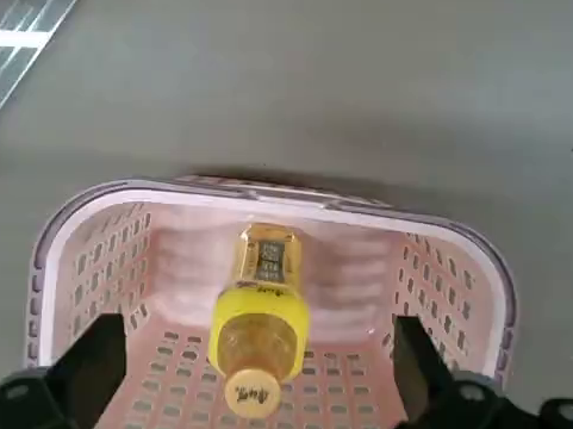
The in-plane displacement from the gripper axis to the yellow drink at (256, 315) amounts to 1.2 centimetres left and 4.9 centimetres down.
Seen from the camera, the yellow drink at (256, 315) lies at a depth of 27.5 centimetres.
